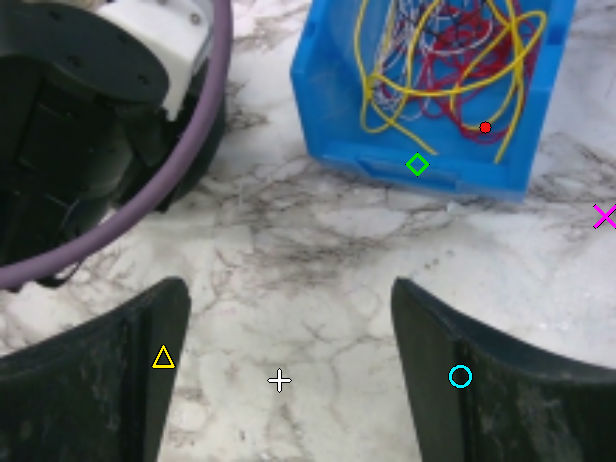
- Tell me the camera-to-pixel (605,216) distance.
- roughly 28.3 centimeters
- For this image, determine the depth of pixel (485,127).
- roughly 31.7 centimeters
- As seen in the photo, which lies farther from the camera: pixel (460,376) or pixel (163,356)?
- pixel (163,356)
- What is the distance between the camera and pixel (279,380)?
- roughly 35.1 centimeters
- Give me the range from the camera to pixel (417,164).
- roughly 28.3 centimeters
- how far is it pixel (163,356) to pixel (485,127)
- roughly 28.7 centimeters
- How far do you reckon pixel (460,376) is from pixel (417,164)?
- roughly 21.7 centimeters
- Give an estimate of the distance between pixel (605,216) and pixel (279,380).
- roughly 27.2 centimeters
